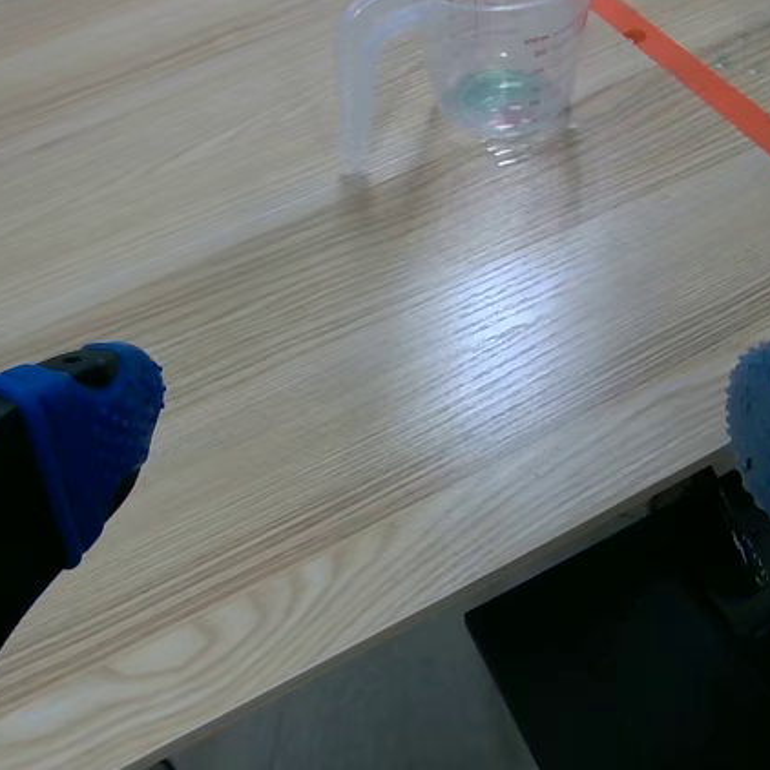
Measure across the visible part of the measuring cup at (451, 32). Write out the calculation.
Physical size: about 11.1 cm
Endpoints: (340, 38), (582, 27)
Size in the image = sqrt((582 - 340)^2 + (38 - 27)^2) = 242 px
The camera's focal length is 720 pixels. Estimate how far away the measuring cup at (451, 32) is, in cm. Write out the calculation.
Distance from the camera = focal length * physical size / size in the image = 720 * 11.1 / 242 = 33.0 cm
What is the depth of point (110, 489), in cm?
9.9
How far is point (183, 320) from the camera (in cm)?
34.2
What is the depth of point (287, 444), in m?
0.300
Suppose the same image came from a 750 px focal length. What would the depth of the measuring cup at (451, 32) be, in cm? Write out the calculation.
Distance from the camera = focal length * physical size / size in the image = 750 * 11.1 / 242 = 34.4 cm
